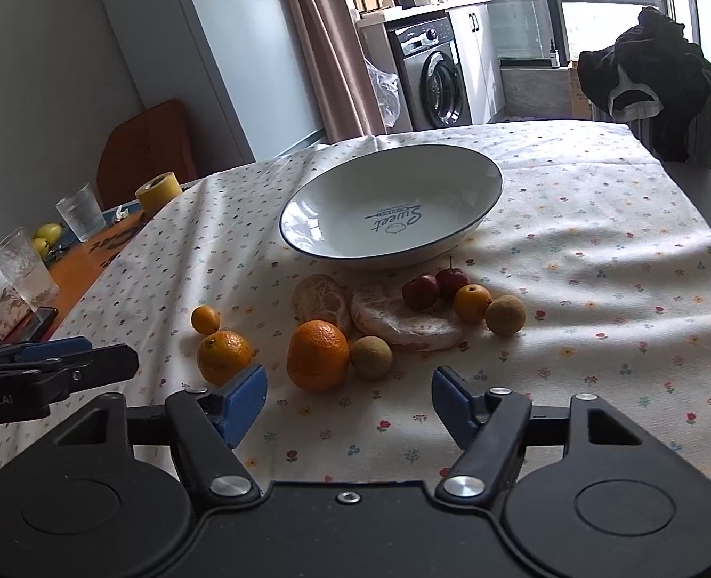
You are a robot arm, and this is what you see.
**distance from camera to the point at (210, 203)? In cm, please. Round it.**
54 centimeters

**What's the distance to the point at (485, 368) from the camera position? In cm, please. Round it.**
22 centimeters

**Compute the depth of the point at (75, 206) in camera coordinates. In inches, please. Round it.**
25 inches

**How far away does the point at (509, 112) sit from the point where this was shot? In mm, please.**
2530 millimeters

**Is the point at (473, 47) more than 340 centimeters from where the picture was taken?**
no

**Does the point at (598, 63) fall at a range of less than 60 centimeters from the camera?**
no

